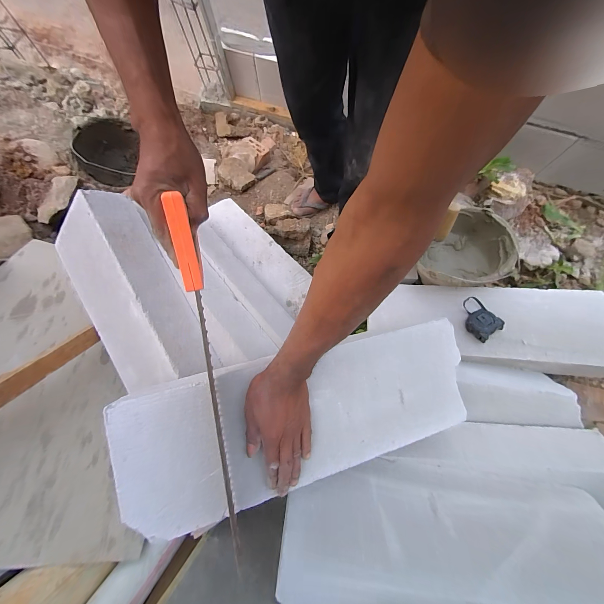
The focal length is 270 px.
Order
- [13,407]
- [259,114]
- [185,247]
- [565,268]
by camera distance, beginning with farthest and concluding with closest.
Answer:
1. [259,114]
2. [565,268]
3. [13,407]
4. [185,247]

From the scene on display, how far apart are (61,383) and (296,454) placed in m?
0.551

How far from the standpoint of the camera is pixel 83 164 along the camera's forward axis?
80.4 centimetres

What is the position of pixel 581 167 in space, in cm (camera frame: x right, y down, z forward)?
(105.3, -50.6, 102.2)

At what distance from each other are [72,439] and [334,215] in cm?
97.6

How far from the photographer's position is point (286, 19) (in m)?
0.460

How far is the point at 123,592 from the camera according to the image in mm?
429

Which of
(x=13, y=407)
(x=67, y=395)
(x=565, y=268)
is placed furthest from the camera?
(x=565, y=268)

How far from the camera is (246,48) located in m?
0.995

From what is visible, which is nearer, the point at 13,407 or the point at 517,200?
the point at 13,407

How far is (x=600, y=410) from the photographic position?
71.6 centimetres

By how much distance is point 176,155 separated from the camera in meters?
0.299

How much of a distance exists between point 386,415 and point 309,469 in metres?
0.156

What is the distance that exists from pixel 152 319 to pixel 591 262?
116.5 cm

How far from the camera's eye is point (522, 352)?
628 millimetres

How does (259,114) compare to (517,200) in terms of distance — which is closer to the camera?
(517,200)

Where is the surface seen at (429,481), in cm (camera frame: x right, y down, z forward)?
(24.4, 34.5, 51.9)

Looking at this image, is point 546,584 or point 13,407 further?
point 13,407

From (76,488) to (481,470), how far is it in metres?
0.766

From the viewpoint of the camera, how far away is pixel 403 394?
481 mm

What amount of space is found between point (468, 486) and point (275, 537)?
39.7 centimetres

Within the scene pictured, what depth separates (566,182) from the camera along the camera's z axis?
3.455 feet

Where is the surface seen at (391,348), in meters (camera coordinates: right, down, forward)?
(0.159, 0.083, 0.482)
